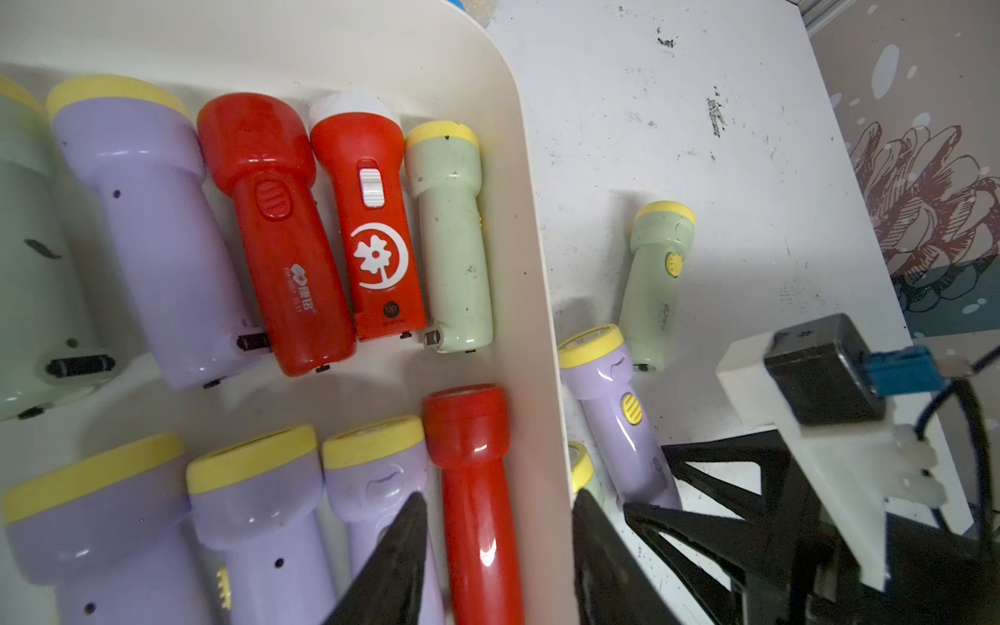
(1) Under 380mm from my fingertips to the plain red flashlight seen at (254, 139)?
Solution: Yes.
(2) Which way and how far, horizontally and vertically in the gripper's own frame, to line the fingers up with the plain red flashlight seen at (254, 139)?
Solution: 109mm left, 79mm up.
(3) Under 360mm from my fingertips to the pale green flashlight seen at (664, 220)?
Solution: Yes.
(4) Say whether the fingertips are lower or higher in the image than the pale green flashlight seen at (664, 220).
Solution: Lower.
